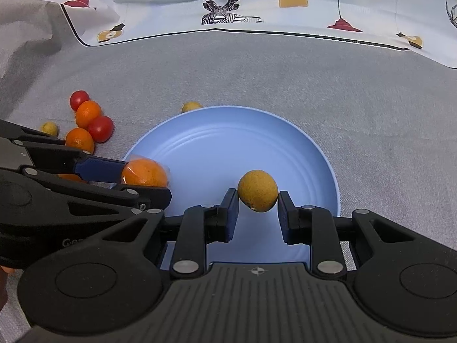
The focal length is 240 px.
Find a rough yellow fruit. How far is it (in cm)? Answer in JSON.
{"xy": [50, 127], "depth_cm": 24.0}
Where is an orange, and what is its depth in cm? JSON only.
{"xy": [89, 110], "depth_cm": 24.8}
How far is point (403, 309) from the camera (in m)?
0.037
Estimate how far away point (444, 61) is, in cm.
37.7
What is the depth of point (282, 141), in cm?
24.1
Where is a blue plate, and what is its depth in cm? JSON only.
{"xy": [209, 147], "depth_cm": 24.5}
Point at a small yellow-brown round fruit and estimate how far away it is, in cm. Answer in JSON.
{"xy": [258, 191], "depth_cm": 13.6}
